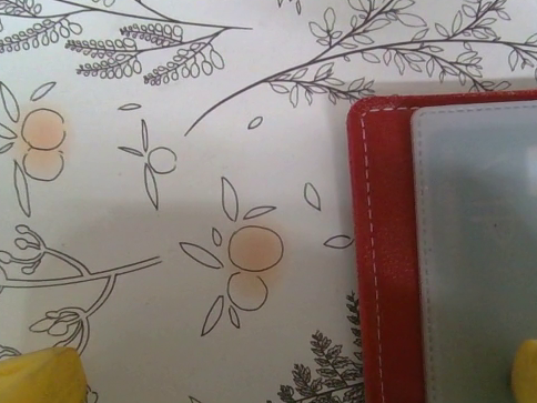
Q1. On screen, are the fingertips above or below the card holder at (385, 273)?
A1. below

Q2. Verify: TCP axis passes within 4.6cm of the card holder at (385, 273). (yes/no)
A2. yes

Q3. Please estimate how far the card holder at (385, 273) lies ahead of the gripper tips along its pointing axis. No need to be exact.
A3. 1cm

